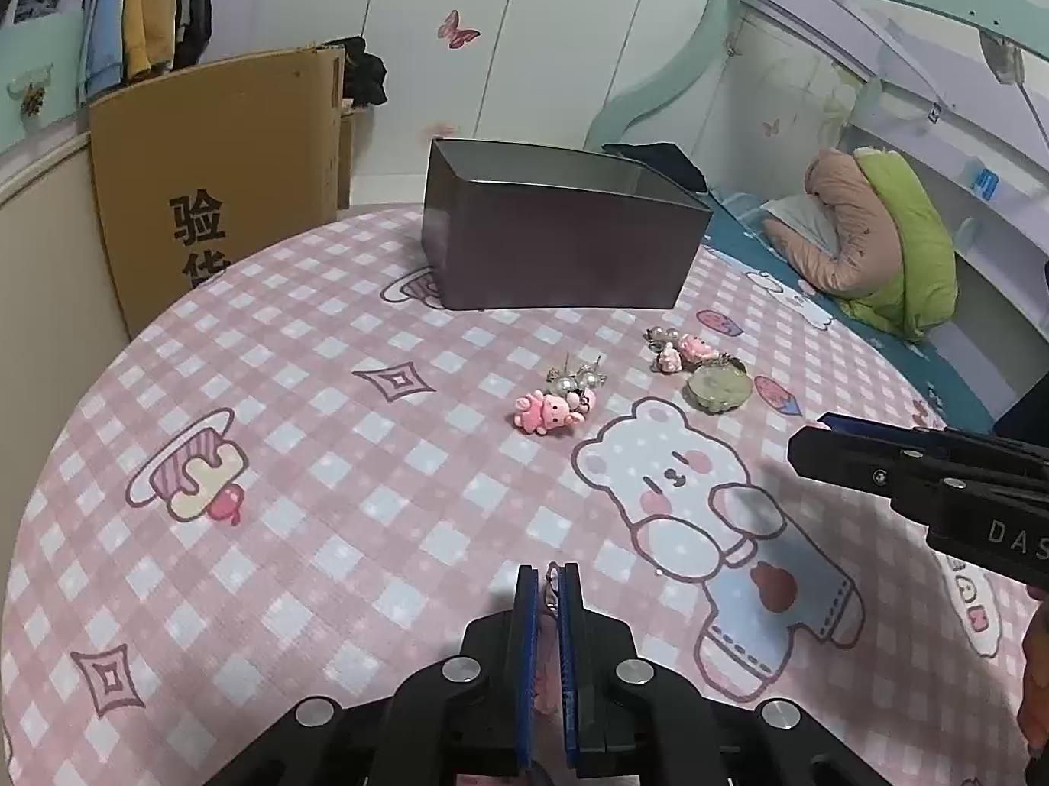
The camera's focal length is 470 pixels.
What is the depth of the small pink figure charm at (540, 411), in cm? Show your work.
True span ≈ 2.2 cm
Edge pixels: (512, 419), (569, 404)
Span in the image = sqrt((569 - 512)^2 + (419 - 404)^2) = 59 px
Depth = focal length * true span / span in the image = 470 * 2.2 / 59 = 17.5 cm
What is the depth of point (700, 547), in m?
0.16
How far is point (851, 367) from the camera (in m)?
0.30
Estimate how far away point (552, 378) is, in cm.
20.2
